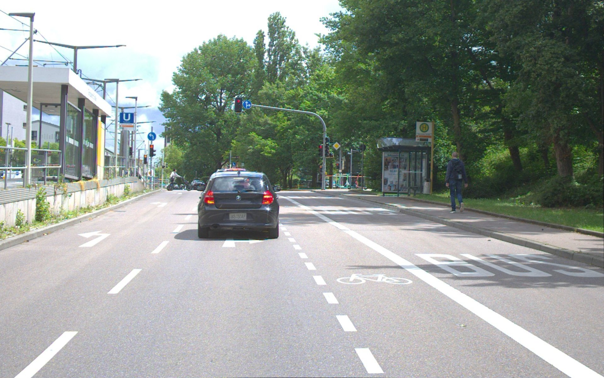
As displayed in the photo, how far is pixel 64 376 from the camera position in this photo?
25.5 ft

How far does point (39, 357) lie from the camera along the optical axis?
28.1ft

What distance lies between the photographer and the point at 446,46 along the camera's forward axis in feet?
177

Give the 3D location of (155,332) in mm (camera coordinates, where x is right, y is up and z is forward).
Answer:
(-1326, -1340, 9897)

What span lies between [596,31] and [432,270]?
20.2m

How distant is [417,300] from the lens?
1252cm

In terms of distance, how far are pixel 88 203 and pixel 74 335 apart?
2335cm

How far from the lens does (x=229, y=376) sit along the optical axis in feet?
25.6

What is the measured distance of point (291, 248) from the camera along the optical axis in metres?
20.4

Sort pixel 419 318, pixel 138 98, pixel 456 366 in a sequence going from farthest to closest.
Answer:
pixel 138 98 → pixel 419 318 → pixel 456 366

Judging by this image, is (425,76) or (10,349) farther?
(425,76)

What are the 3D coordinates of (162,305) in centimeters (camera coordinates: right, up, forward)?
(-151, -131, 1187)

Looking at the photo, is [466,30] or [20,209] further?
[466,30]

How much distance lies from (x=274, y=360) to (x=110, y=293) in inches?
188

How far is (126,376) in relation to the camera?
7898 millimetres

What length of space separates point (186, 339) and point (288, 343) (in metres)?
0.92

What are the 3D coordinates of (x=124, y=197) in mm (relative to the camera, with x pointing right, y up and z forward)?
(-6697, -465, 41175)

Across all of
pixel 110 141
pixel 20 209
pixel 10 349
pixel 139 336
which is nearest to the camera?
pixel 10 349

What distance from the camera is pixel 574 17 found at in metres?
34.1

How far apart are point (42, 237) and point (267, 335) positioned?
13457mm

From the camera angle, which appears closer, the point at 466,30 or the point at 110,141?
the point at 110,141

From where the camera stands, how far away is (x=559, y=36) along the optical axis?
3399 centimetres

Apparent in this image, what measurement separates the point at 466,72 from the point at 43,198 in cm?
2574
